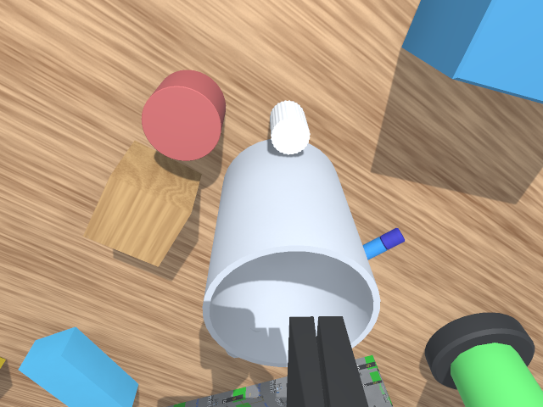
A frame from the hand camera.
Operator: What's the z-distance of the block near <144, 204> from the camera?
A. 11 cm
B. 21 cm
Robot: B
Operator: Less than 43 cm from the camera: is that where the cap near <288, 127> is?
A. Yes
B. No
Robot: A
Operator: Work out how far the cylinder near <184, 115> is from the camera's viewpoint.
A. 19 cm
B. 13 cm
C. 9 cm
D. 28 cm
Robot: A
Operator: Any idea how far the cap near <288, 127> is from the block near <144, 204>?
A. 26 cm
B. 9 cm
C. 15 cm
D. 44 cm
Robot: B
